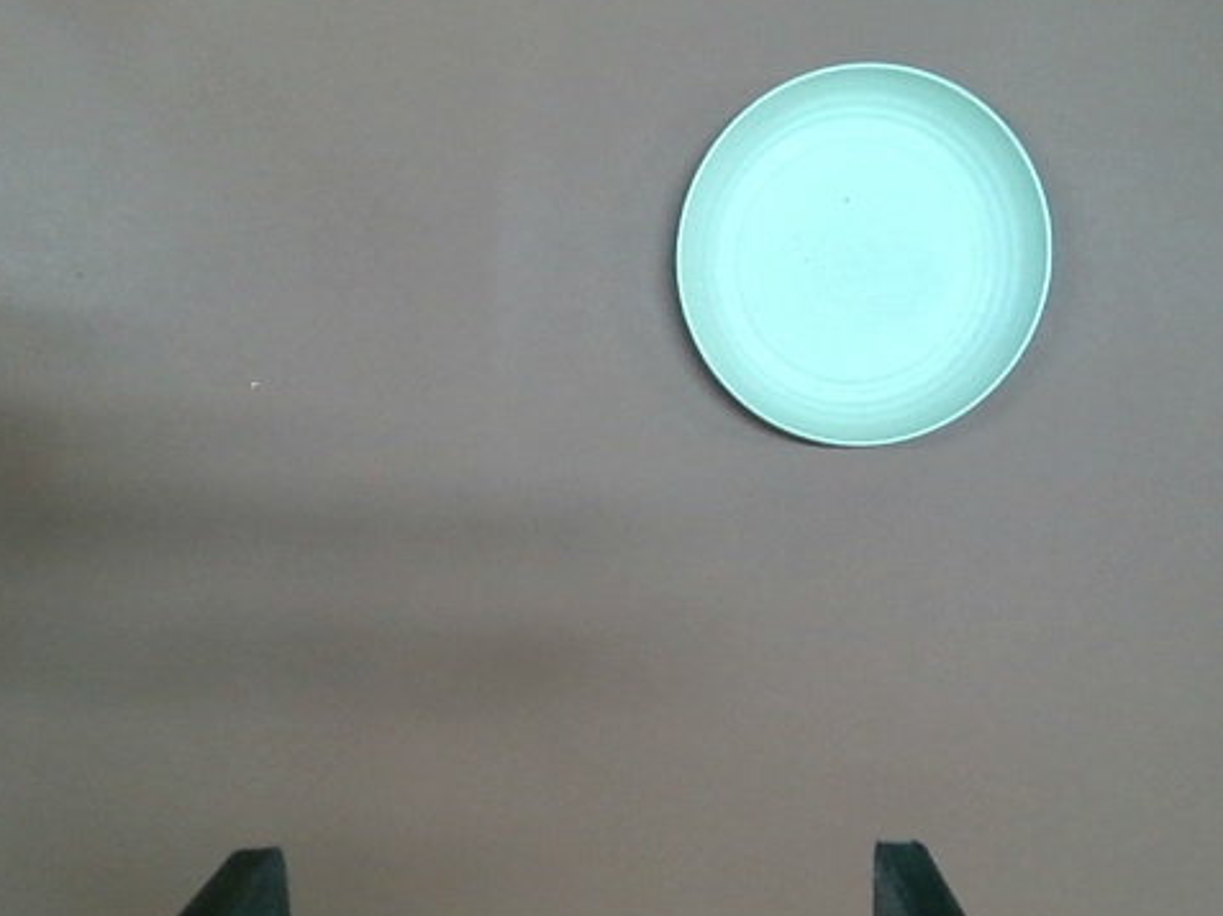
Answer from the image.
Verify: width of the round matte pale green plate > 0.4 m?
no

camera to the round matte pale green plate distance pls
0.604 m

